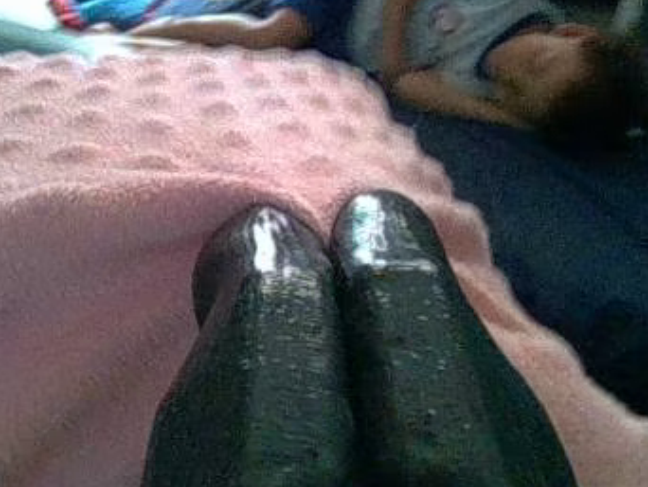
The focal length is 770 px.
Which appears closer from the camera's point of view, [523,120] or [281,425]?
[281,425]

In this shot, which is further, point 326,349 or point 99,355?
point 99,355

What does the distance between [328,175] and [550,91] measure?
920 millimetres

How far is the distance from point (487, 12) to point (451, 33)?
0.06 metres

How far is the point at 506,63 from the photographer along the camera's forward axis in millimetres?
1035

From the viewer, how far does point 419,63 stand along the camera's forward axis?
3.608 ft

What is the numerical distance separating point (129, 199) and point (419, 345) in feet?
0.17

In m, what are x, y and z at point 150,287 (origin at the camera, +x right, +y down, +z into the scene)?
(-0.023, 0.006, 0.103)

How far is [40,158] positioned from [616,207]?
2.886ft

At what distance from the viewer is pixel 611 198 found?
3.090ft

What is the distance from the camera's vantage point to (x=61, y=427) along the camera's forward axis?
0.10 m

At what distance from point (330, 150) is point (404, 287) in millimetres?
68

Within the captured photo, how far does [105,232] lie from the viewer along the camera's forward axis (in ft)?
0.33

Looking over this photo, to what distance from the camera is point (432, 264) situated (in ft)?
0.26

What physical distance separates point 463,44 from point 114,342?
3.398ft

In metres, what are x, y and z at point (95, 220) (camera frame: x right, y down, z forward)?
(-0.031, -0.003, 0.102)

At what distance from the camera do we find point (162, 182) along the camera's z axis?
103mm

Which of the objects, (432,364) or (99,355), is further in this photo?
(99,355)

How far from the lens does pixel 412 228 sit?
8.8 centimetres

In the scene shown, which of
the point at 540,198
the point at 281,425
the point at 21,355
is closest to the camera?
the point at 281,425

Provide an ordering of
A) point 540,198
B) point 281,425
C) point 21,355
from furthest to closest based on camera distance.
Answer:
point 540,198
point 21,355
point 281,425

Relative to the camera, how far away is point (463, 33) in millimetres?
1065

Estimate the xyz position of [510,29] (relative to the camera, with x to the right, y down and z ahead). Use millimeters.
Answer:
(255, -294, 1058)
